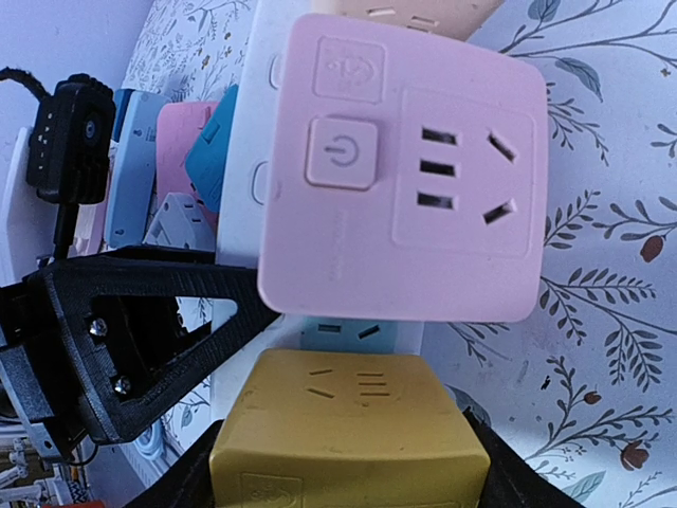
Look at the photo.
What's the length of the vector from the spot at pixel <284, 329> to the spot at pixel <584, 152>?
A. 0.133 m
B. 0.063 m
A
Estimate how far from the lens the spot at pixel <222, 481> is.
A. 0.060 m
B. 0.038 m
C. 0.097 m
A
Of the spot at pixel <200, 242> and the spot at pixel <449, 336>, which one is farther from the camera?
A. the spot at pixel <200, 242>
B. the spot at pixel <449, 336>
A
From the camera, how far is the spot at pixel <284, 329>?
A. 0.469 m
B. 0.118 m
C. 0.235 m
B
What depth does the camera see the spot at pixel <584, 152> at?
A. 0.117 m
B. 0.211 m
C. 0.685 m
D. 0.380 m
A
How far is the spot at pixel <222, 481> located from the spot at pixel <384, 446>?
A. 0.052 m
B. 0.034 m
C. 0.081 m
B
